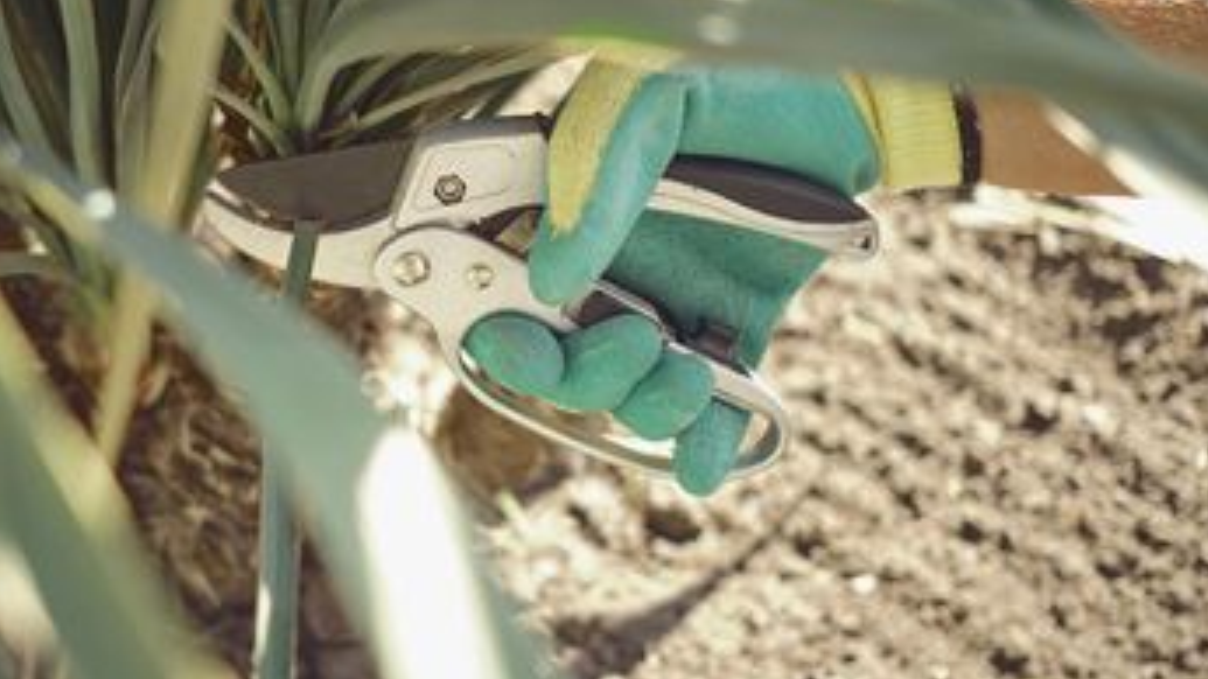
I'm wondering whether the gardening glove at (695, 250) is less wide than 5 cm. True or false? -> false
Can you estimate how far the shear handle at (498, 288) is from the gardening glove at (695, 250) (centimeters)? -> 8.7
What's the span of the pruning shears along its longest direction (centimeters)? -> 20.1
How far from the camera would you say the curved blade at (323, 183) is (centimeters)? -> 91.9
